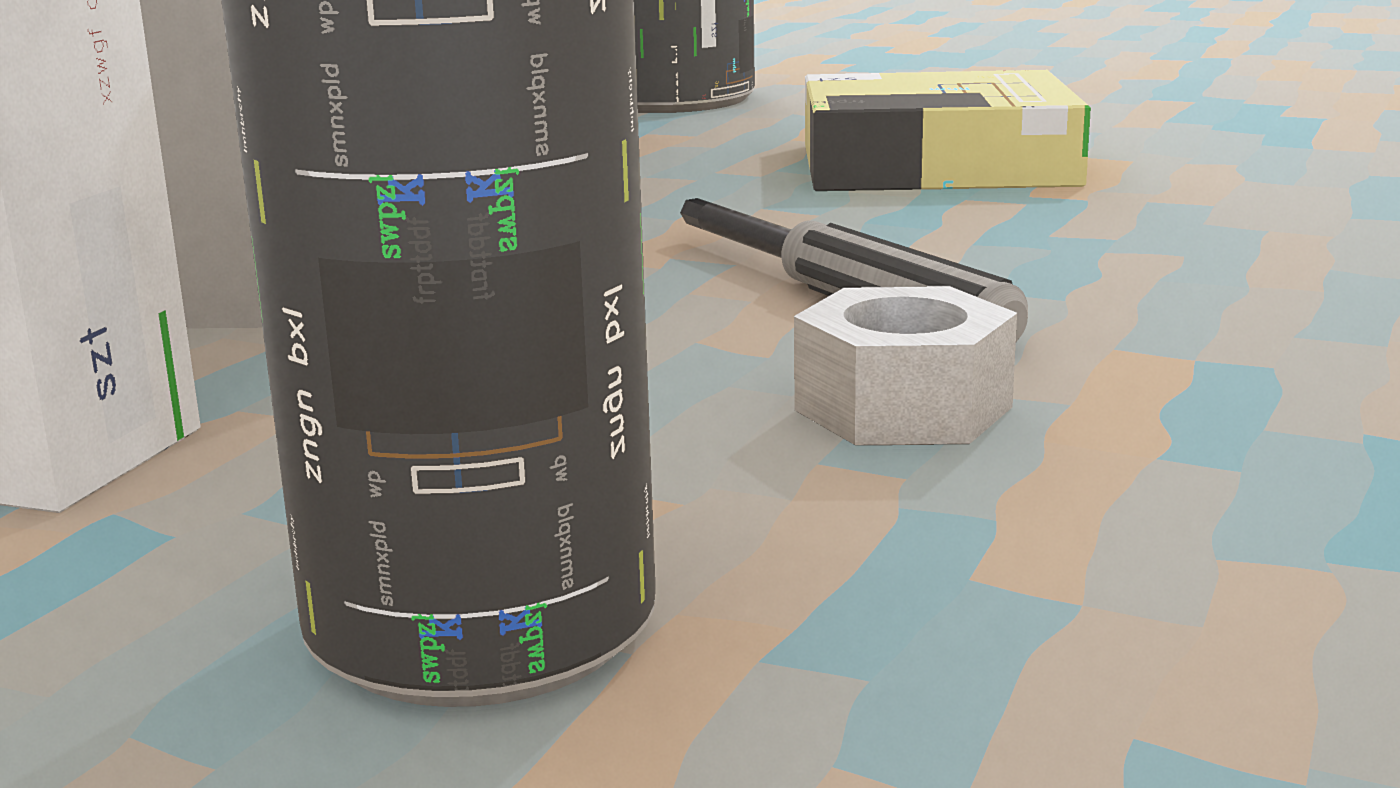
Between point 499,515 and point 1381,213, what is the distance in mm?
350

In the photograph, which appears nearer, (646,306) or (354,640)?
(354,640)

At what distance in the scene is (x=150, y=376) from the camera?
30.5 cm

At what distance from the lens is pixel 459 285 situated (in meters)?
0.195

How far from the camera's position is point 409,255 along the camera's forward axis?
0.193 metres

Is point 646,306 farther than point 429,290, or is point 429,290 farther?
point 646,306

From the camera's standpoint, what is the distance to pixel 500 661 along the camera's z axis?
214 millimetres

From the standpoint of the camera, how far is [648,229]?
467 millimetres

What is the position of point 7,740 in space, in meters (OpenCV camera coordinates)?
(-0.094, 0.047, 0.215)

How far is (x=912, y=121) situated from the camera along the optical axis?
499mm

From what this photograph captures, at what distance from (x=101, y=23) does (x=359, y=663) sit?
0.447 ft

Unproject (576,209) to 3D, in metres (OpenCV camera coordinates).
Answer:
(-0.016, -0.023, 0.200)

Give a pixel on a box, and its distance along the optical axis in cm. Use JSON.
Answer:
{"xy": [944, 131], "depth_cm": 49.9}

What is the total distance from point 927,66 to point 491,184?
58.0 cm

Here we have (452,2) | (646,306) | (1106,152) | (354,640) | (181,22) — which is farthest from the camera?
(1106,152)

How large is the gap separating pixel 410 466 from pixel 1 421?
0.383 feet

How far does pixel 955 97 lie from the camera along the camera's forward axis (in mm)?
514

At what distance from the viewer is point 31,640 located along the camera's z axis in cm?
24.1
